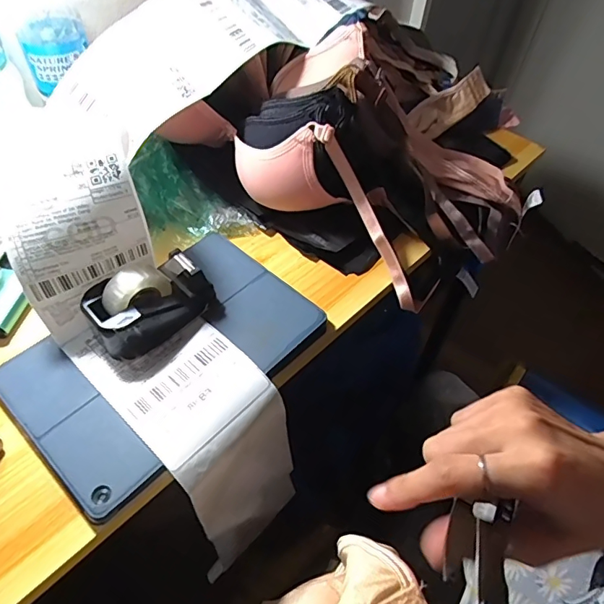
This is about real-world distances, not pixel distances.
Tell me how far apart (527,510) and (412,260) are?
31.3cm

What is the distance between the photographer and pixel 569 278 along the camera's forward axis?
1445 millimetres

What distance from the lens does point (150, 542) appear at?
53.2 centimetres

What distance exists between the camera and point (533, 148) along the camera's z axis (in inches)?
24.40

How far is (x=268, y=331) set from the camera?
411 millimetres

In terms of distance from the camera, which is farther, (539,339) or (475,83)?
(539,339)

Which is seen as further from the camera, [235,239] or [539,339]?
[539,339]

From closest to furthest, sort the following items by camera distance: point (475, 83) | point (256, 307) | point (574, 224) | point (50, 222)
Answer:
point (50, 222), point (256, 307), point (475, 83), point (574, 224)

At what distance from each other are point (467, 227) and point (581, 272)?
3.826ft

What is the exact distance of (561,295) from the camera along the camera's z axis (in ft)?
4.78

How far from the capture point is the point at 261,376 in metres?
0.38

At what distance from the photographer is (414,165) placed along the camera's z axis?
0.49 metres

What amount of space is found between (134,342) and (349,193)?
24.6cm

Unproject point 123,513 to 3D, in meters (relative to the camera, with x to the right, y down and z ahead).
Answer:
(-0.124, 0.147, 0.322)

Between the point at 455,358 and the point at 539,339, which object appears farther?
the point at 539,339

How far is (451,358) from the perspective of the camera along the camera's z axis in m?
1.24

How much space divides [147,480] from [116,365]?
100 mm

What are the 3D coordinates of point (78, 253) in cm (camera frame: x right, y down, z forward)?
(-16.9, -3.6, 35.2)

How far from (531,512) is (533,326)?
1.43 meters

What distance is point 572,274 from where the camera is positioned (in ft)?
4.73

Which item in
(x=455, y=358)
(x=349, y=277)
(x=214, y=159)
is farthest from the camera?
(x=455, y=358)

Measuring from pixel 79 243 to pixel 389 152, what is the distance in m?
0.31

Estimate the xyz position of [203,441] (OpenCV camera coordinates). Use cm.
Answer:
(-7.4, 10.5, 34.9)
